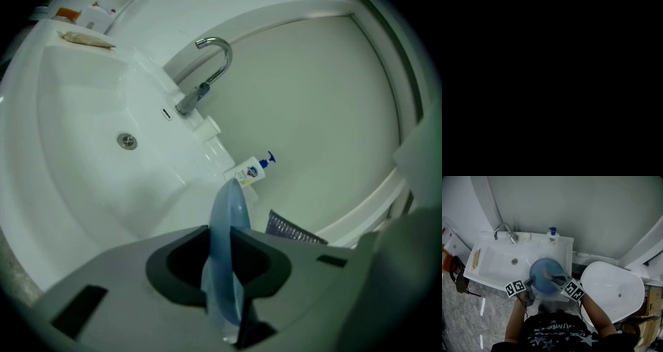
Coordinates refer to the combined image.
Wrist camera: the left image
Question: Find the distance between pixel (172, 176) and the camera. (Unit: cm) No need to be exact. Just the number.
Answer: 34

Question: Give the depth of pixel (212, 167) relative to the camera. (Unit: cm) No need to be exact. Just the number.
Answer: 39

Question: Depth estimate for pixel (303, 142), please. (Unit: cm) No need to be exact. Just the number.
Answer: 50

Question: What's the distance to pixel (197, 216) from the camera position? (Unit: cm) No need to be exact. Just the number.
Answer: 30

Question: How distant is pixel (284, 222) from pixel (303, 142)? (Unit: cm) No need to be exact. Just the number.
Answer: 59

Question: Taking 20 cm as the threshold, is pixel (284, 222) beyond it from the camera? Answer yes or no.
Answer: no

